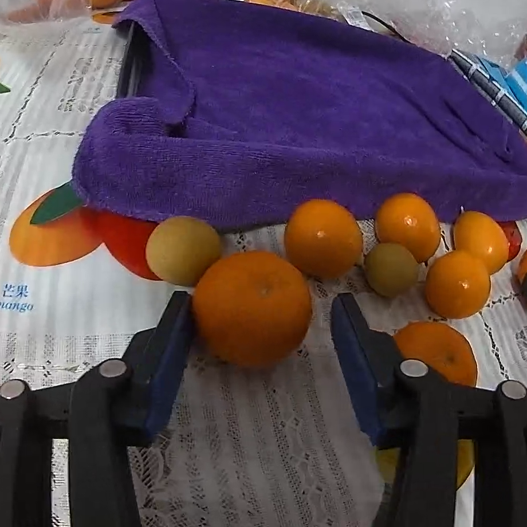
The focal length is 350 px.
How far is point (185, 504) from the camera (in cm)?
7.8
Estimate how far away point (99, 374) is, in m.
0.070
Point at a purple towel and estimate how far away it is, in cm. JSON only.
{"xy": [260, 109], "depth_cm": 21.4}
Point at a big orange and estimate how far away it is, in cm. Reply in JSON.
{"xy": [251, 301], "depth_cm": 10.0}
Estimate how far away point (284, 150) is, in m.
0.138
